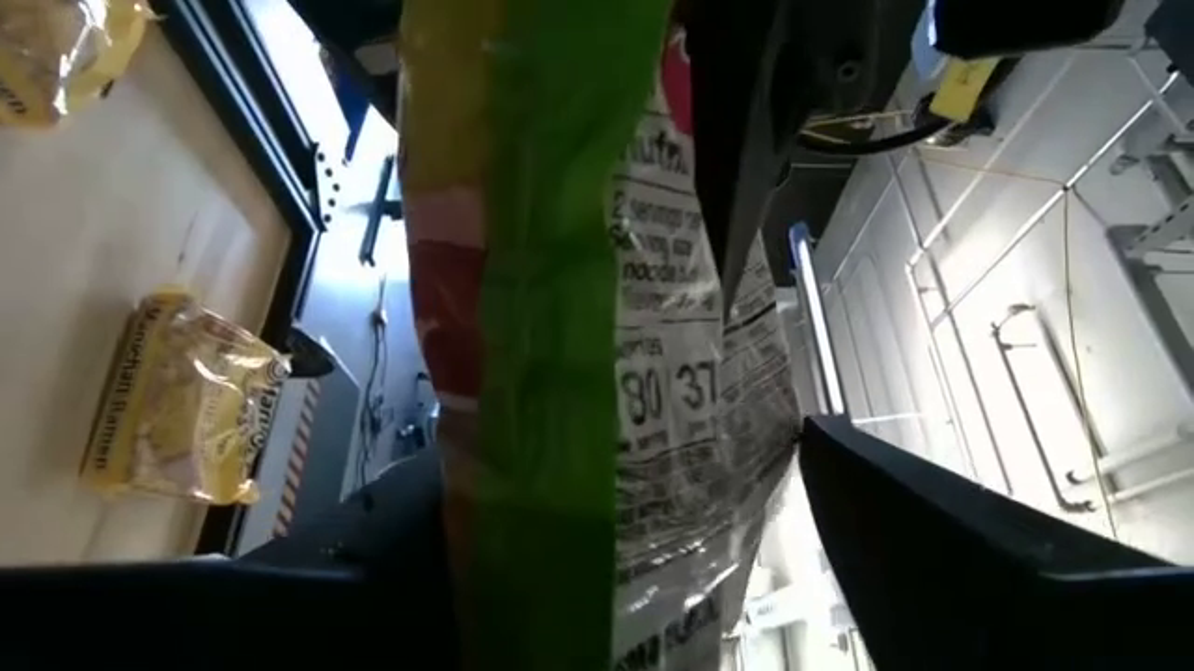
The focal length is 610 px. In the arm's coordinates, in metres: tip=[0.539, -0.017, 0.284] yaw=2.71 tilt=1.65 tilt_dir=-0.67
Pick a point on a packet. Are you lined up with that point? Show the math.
Packet: pixel (180, 435)
Where the gripper would land, going straight down: left of the image
Error right in the image ≈ -0.195 m (measured in the arm's xy plane; from this camera angle, the point appears right of the landing spot)
Error up in the image ≈ 0.169 m
Image right, in the arm's axes = (cos(yaw), sin(yaw)) = (cos(2.71), sin(2.71)) = (-0.908, 0.418)
Image up, in the arm's axes = (-sin(yaw), cos(yaw)) = (-0.418, -0.908)
Move = error right · image right + error up · image up = -0.195 · (-0.908, 0.418) + 0.169 · (-0.418, -0.908) = (0.106, -0.235) m
Target = tip + move = (0.539, -0.017) + (0.106, -0.235) = (0.645, -0.252) m
Length of the move = √(0.106² + (-0.235)²) = 0.258 m
Lined up (within 0.02 m)? 0.258 ≥ 0.02, so no
